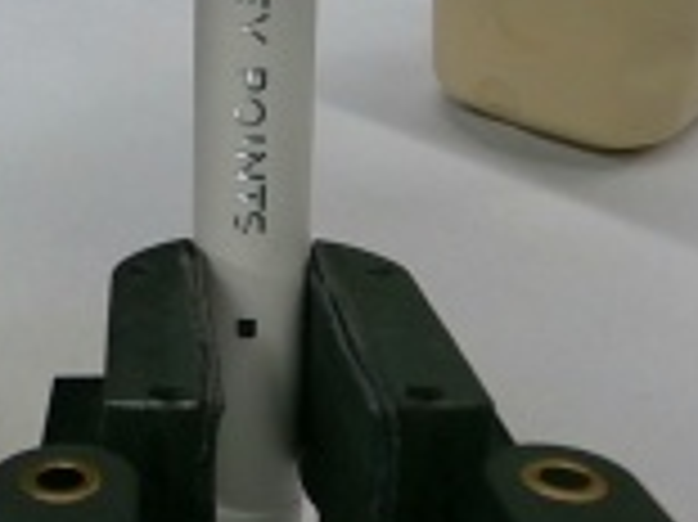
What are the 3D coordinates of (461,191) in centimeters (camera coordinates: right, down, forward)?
(3.2, -2.1, 30.2)

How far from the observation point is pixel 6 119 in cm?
34.9

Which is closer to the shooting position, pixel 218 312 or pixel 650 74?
pixel 218 312

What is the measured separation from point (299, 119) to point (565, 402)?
157 millimetres

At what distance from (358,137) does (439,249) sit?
64 mm

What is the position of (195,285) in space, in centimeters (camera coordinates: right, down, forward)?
(-1.5, 0.2, 9.1)

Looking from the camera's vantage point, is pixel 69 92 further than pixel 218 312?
Yes

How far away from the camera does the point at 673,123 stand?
0.30 metres

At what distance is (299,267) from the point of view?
0.10m

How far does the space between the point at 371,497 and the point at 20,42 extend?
0.37 meters

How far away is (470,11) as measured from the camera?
0.30m

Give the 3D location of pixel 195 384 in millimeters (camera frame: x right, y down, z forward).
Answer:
(-12, 10, 74)

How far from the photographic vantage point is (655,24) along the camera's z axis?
0.28 meters

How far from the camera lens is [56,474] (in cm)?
6.8

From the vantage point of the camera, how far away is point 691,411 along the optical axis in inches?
9.16

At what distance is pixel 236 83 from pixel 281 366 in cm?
2.7

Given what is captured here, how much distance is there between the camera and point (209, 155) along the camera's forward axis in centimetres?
9.5

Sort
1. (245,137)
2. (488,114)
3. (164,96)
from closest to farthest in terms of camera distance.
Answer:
1. (245,137)
2. (488,114)
3. (164,96)

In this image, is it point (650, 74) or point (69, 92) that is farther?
point (69, 92)

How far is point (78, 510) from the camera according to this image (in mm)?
63

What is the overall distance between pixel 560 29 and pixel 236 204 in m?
0.21

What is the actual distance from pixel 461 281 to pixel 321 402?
182 millimetres

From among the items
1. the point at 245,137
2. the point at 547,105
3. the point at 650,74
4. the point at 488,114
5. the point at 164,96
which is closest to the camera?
the point at 245,137
